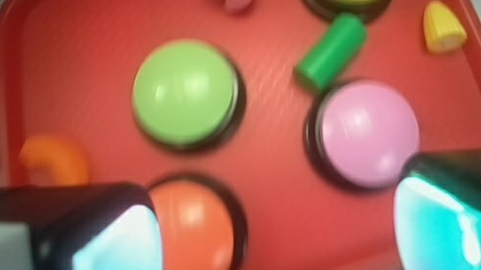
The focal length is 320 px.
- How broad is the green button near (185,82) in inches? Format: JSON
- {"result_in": 2.8}
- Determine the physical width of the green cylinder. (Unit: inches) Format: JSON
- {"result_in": 1.1}
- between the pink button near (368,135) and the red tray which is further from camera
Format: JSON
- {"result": "red tray"}
